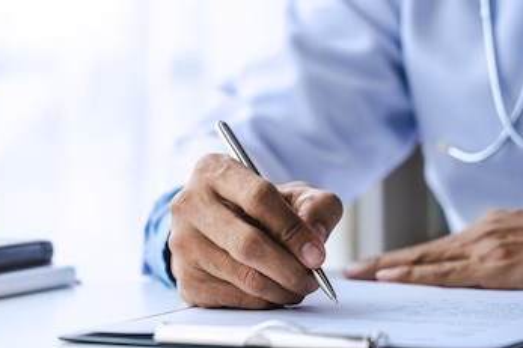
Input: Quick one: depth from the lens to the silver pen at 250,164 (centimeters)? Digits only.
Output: 110.8
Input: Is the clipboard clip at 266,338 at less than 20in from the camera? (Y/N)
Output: N.
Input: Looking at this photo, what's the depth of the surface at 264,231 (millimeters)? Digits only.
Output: 1061
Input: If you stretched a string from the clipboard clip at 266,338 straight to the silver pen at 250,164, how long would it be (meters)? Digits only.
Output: 0.210
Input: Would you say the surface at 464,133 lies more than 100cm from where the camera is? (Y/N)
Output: Y.
